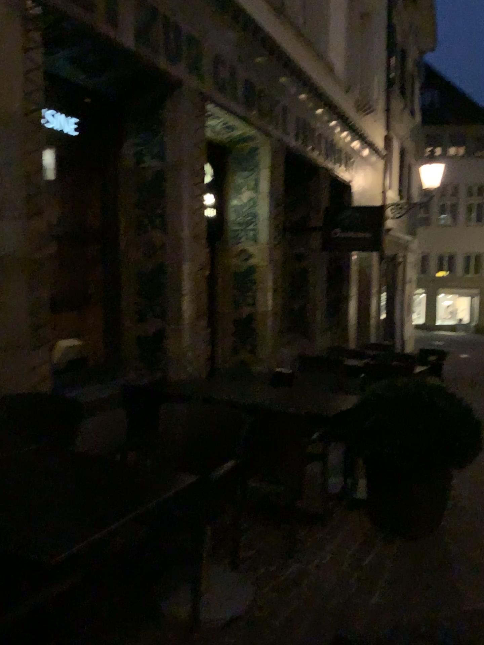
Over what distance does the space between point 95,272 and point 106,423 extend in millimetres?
1329

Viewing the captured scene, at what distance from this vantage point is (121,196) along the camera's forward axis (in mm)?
4289

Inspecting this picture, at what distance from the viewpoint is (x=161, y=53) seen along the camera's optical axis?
156 inches

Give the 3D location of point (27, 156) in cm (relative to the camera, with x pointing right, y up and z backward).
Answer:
(-112, 84, -282)

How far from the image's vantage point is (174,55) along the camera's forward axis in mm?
4164

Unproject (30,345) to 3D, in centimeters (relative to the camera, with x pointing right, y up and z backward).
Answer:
(-116, -16, -296)

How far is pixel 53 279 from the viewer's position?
14.6ft

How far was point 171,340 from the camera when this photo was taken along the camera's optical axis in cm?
425

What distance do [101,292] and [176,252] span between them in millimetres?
798

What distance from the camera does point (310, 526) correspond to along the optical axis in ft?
10.5

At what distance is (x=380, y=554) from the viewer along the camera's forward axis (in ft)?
9.56

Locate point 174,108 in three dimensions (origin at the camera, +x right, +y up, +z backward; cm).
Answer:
(-52, 160, -415)

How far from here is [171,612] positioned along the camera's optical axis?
218cm

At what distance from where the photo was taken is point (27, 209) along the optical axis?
287 cm

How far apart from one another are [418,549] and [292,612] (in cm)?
101
